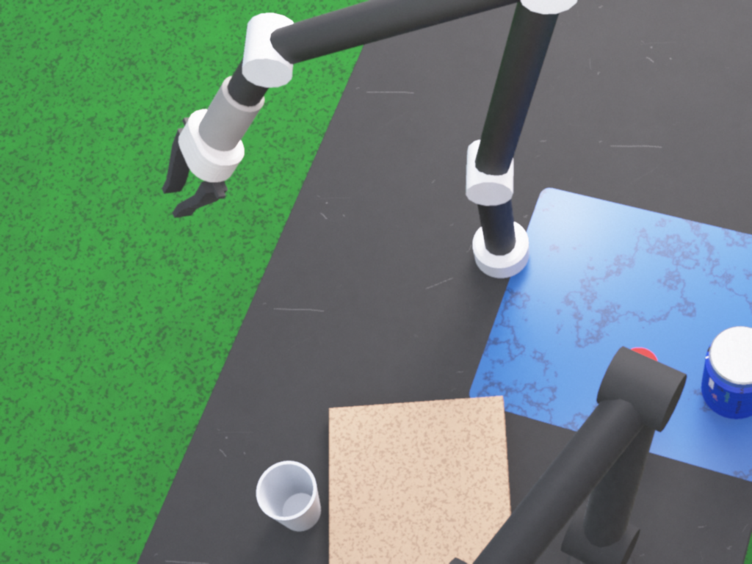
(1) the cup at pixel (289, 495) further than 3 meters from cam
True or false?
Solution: false
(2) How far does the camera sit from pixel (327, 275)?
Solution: around 1.69 meters
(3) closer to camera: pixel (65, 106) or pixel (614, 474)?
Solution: pixel (614, 474)
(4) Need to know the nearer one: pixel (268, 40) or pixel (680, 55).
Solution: pixel (268, 40)
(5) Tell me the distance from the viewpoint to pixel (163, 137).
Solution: around 2.88 meters
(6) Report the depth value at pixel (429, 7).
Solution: around 1.24 meters
